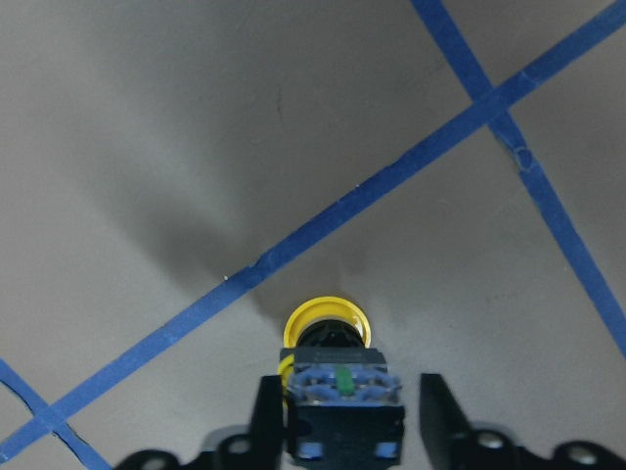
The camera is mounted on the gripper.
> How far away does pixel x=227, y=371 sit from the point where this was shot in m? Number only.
0.210
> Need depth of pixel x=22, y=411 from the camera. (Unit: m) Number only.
0.210
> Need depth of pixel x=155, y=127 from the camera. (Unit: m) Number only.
0.182
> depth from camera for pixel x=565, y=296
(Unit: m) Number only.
0.208
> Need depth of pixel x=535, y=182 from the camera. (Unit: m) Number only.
0.195
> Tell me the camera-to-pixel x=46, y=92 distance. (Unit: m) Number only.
0.176
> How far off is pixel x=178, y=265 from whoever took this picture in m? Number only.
0.196
